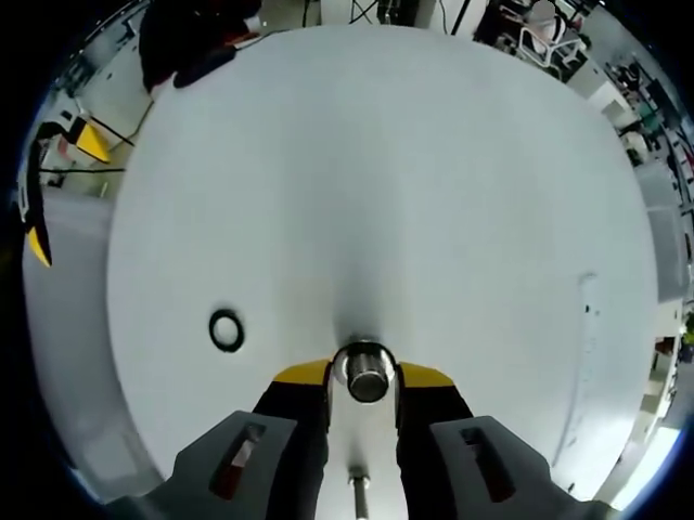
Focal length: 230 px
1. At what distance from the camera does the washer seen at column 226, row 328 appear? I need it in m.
0.155 m
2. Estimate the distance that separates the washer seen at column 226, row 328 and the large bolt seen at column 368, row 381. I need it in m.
0.122 m
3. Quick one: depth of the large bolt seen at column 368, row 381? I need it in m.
0.093 m
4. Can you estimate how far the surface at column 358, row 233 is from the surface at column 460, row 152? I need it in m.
0.127 m
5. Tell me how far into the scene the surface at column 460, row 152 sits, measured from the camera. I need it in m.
0.181 m
